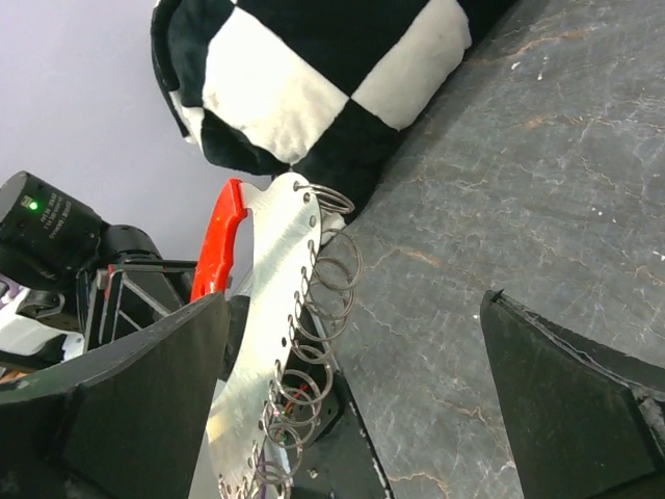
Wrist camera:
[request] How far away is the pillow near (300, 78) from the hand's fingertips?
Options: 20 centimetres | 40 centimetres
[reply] 40 centimetres
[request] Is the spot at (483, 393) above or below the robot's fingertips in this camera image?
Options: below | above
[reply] below
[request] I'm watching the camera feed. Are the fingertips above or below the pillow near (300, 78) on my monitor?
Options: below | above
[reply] below
